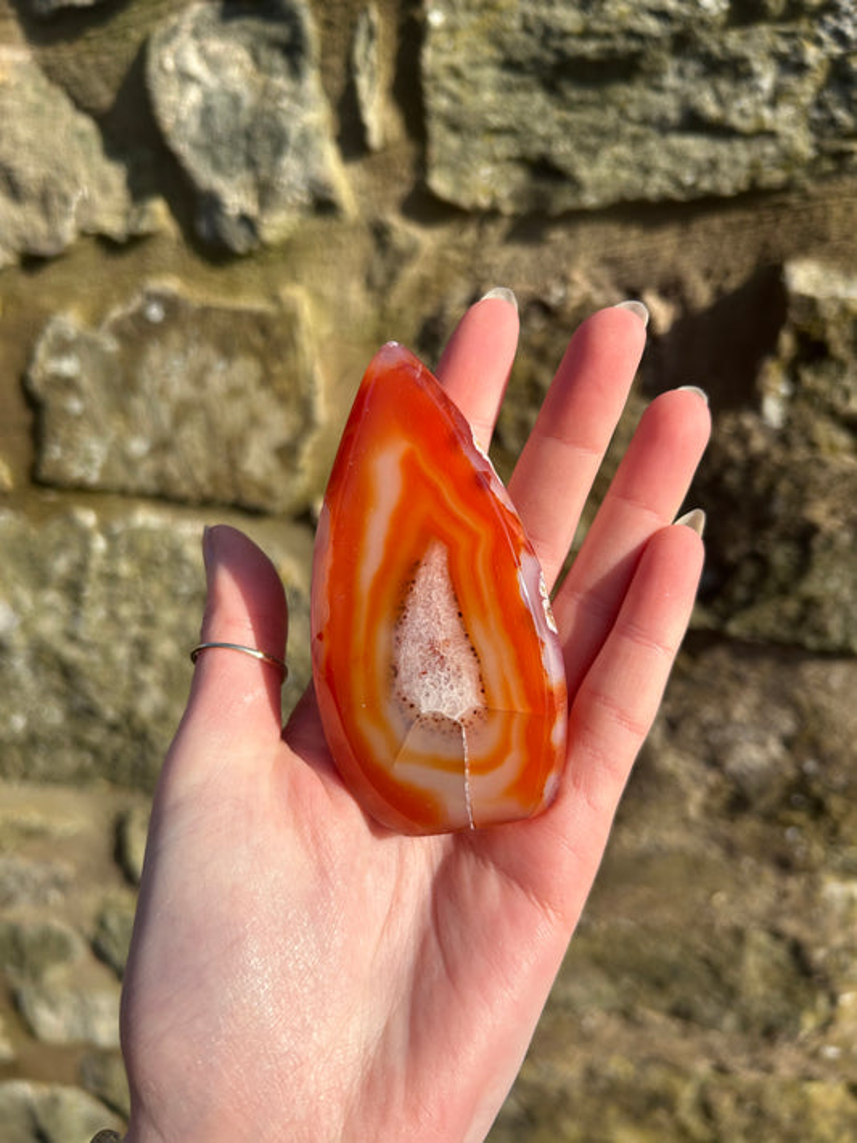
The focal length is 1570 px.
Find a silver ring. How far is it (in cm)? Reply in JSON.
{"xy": [245, 651], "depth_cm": 30.3}
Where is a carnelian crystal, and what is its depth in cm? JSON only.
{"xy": [433, 618], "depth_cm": 30.2}
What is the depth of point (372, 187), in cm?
33.2
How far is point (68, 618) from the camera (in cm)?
35.9
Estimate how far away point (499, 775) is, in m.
0.304
